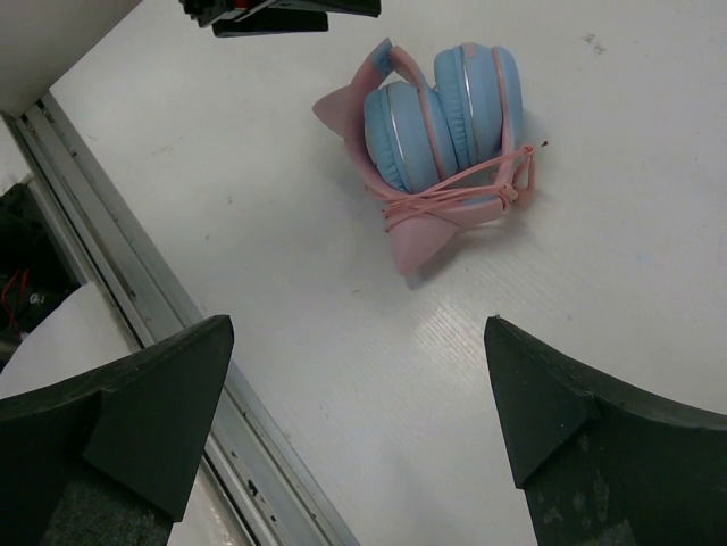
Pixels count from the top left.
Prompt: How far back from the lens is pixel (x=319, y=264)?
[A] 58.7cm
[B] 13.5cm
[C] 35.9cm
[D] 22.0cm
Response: C

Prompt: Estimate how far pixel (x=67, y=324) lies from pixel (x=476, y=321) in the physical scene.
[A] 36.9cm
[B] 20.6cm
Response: A

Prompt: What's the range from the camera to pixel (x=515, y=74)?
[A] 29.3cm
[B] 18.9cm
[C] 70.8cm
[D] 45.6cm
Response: A

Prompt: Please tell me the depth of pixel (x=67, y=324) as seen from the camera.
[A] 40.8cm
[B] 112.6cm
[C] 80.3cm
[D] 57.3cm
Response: A

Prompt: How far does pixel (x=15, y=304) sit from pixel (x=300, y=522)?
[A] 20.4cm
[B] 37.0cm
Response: B

